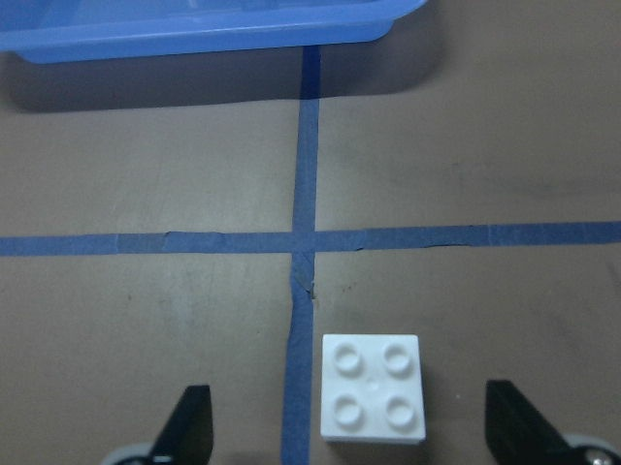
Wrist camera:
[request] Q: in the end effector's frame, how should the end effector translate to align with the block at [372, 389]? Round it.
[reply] Right 1 centimetre / up 1 centimetre
